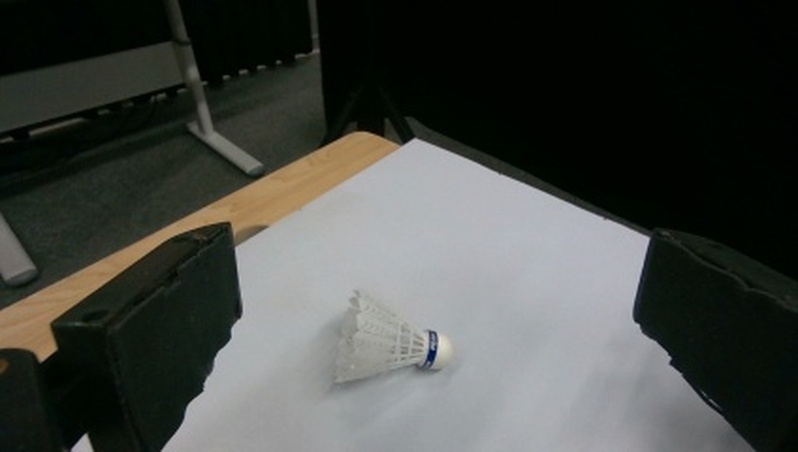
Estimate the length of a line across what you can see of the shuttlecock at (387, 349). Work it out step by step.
Physical size ≈ 7.9 cm
Edge pixels: (342, 334), (444, 368)
Apparent size = √((444 - 342)² + (368 - 334)²) = 108 px
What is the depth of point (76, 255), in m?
1.209
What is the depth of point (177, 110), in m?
1.922
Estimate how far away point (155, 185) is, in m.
1.477
